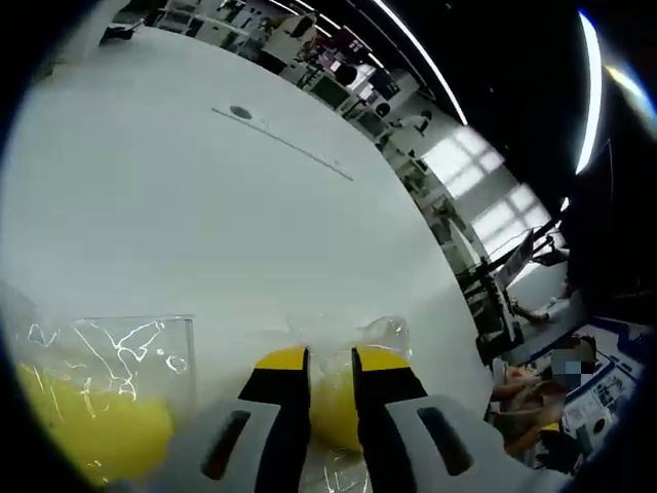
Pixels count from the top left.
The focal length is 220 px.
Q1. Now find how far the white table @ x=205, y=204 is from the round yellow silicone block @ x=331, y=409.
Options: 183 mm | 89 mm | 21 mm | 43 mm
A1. 183 mm

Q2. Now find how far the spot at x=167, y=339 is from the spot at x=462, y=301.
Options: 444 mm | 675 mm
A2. 675 mm

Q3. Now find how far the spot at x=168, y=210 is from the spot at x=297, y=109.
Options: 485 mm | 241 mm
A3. 485 mm

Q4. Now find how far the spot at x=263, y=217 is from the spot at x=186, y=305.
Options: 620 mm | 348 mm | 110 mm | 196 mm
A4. 110 mm

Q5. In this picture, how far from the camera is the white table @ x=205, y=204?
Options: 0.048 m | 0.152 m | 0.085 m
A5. 0.152 m

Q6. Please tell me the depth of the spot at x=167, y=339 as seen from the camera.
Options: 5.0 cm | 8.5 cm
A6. 8.5 cm

